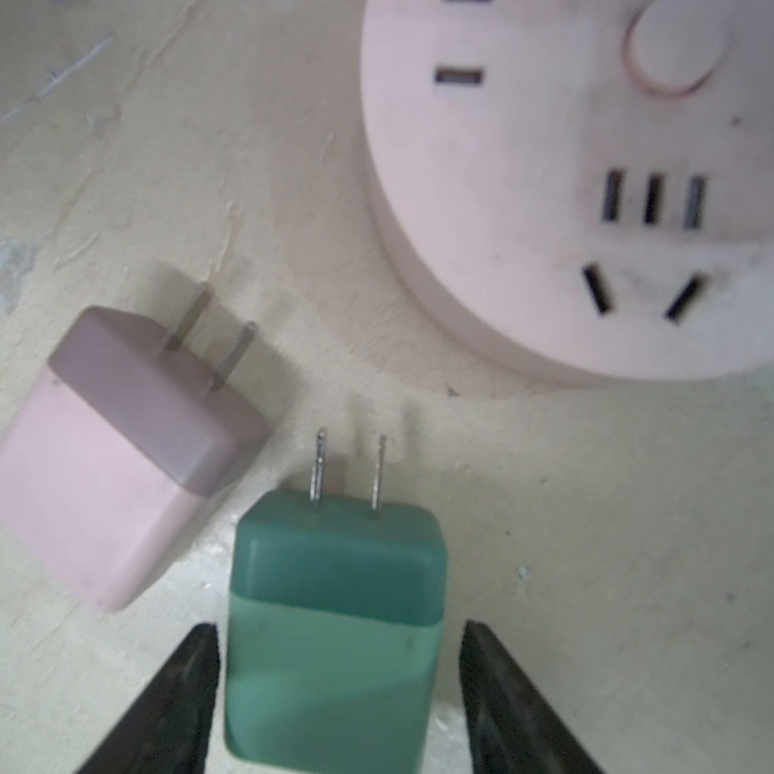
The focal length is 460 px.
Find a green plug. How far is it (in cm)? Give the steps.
Location: (336, 664)
Opposite edges: (229, 592), (442, 622)
Size in the image = sqrt((442 - 229)^2 + (622 - 592)^2) = 215 px
Real size ≈ 4.0 cm
Depth = focal length * real size / size in the image = 460 * 4.0 / 215 = 8.6 cm
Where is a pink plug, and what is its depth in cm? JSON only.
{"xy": [120, 476], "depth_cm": 8.7}
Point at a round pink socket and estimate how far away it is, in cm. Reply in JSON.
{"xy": [507, 176], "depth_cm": 7.6}
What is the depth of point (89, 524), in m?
0.088
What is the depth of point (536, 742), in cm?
6.4
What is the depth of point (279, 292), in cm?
10.9
